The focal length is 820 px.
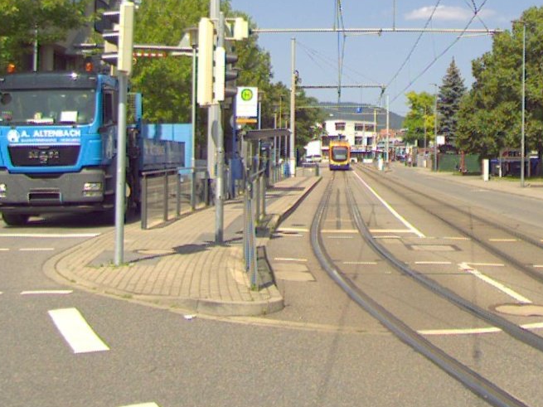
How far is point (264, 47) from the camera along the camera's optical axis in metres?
59.8

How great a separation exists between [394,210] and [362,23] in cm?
532

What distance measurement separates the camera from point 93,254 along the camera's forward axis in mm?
11148

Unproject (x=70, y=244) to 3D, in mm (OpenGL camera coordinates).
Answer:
(-2924, -566, -12241)

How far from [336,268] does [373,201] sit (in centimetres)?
1427

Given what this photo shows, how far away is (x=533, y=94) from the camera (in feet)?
184

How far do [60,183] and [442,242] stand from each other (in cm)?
751

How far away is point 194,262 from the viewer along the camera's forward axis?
1037 cm

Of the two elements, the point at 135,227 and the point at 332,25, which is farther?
the point at 332,25

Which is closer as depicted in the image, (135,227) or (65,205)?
(135,227)

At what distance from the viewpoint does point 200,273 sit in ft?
31.0

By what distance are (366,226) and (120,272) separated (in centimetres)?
809

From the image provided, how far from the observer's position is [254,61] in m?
53.6

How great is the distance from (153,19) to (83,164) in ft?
79.5

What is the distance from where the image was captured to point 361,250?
12756 mm

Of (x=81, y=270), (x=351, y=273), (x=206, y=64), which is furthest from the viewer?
(x=206, y=64)

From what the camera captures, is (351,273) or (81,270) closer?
(81,270)

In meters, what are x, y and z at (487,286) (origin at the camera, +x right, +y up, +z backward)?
(2.52, -0.92, -9.46)

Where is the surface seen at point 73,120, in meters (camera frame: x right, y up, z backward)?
(-3.87, 1.57, -16.18)

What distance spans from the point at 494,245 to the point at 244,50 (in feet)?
137

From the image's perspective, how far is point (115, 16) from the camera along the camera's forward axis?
10.2m

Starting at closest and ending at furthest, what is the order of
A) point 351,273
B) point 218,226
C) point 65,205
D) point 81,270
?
point 81,270
point 351,273
point 218,226
point 65,205

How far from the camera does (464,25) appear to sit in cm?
2231
